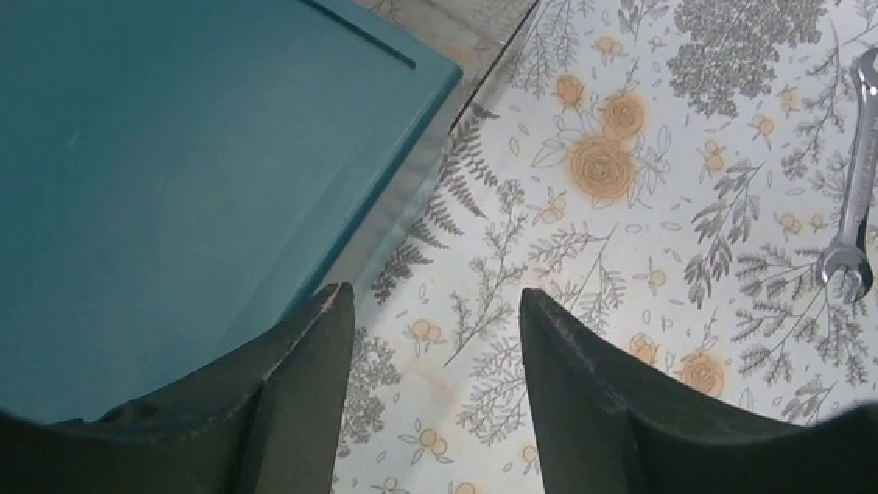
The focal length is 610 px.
**Question:** Left of the end effector or right of it, where's the spanner?
**Answer:** I'm going with right.

**Question:** Question for the scene: gripper goes 20 cm ahead in its facing direction — is the spanner still beyond it?
**Answer:** no

